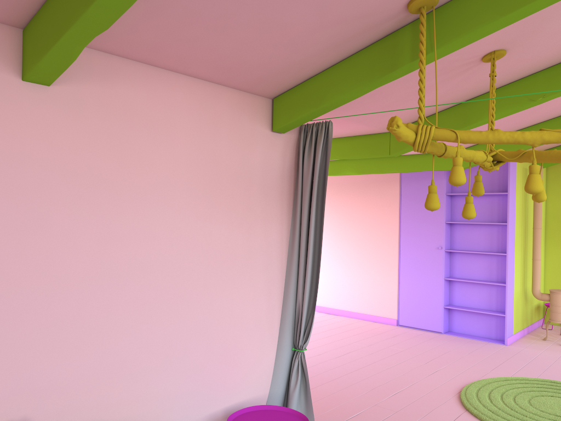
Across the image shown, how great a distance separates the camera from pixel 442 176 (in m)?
8.12

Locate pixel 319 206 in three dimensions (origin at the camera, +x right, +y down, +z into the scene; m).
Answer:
(0.34, -0.08, 4.31)

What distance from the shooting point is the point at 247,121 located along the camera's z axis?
394 centimetres

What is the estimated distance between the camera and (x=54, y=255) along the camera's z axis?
110 inches

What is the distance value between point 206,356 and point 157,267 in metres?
0.83

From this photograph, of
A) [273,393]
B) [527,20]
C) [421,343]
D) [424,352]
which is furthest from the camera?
[421,343]

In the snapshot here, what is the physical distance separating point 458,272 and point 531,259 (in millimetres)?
1389

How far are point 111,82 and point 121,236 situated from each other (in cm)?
97

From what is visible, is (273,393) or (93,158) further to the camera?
(273,393)

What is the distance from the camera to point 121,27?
9.15ft

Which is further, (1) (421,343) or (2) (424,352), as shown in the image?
(1) (421,343)

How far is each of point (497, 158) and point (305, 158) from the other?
1.59 m

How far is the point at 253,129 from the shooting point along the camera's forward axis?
3.99 metres

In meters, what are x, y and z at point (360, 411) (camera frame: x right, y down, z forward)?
(0.79, 1.95, 4.84)

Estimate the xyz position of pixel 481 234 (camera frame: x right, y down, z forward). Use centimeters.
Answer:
(329, 31, 794)

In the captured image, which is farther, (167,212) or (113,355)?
(167,212)

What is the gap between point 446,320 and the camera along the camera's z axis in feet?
26.9

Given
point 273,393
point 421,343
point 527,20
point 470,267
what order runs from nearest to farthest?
point 527,20
point 273,393
point 421,343
point 470,267

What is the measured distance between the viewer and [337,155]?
6.14 metres

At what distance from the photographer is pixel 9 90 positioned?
102 inches

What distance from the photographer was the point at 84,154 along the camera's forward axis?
2.92 m

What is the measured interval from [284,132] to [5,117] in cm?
223

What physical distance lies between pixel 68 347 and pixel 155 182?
116 centimetres
